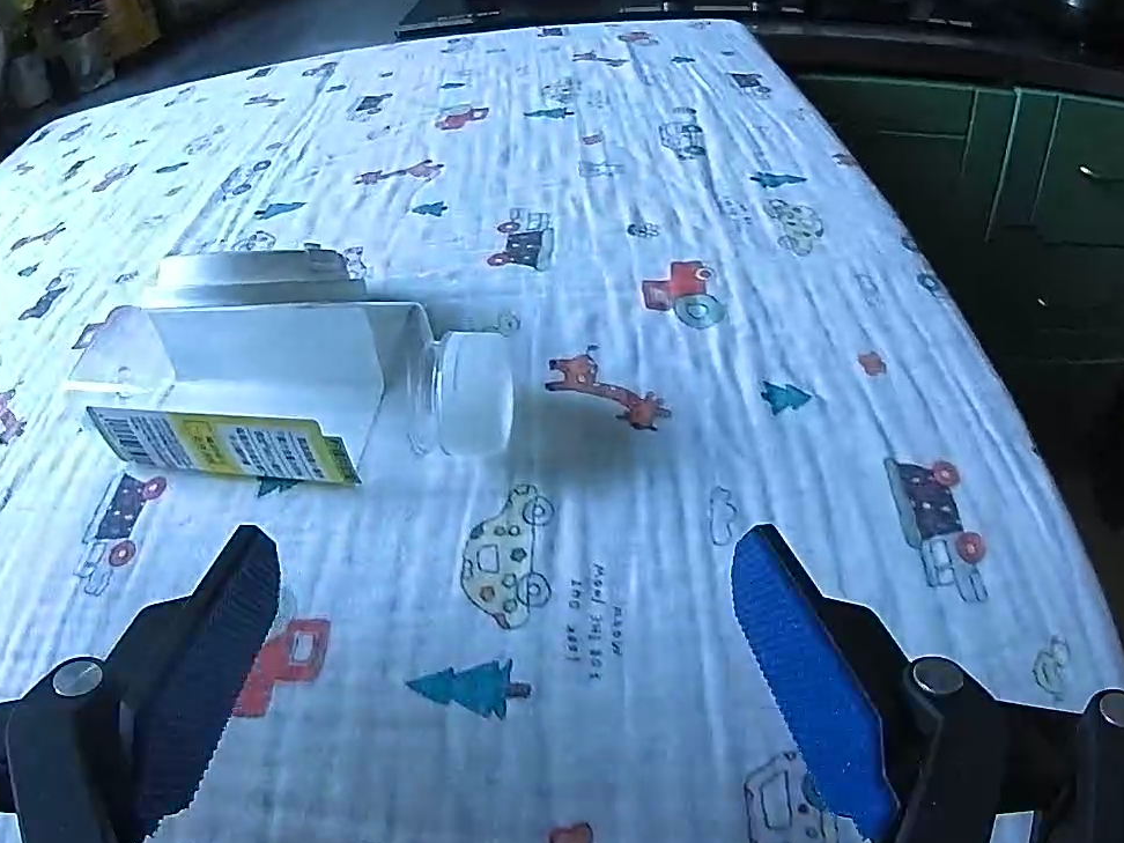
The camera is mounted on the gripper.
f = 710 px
Input: What's the camera depth reading for the lid at (472, 368) in cm? No need to be exact.
Output: 22 cm
Input: Can you estimate how long the lid at (472, 368) is in cm? No need to be exact.
Output: 4 cm
Input: Jaw opening for the lid at (472, 368) in cm? No need to be exact.
Output: 2 cm
